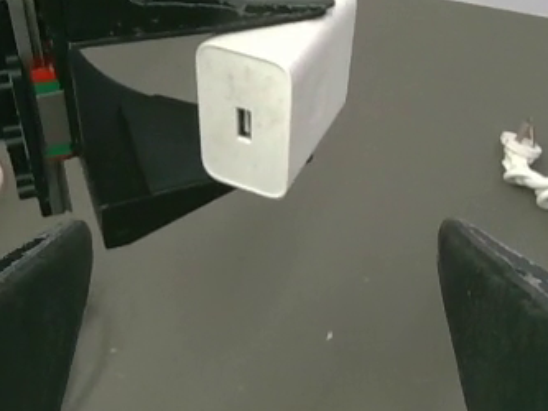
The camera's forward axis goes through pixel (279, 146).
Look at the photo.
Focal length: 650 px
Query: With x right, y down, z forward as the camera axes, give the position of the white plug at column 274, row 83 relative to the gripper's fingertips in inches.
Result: 0.1, -1.5, 1.4
